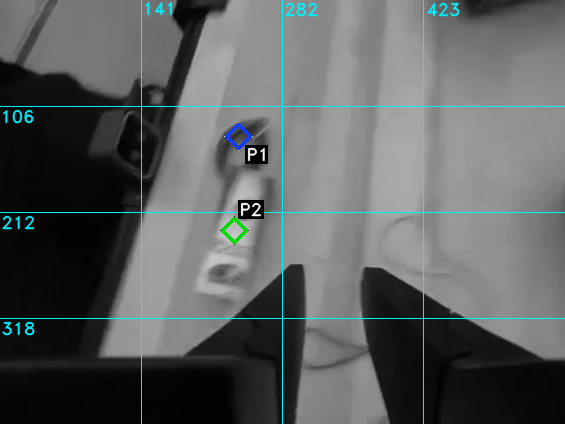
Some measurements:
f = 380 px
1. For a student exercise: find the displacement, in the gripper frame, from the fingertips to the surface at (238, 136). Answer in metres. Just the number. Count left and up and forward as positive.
[0.058, 0.005, 0.222]
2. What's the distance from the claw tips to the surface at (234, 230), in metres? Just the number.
0.158
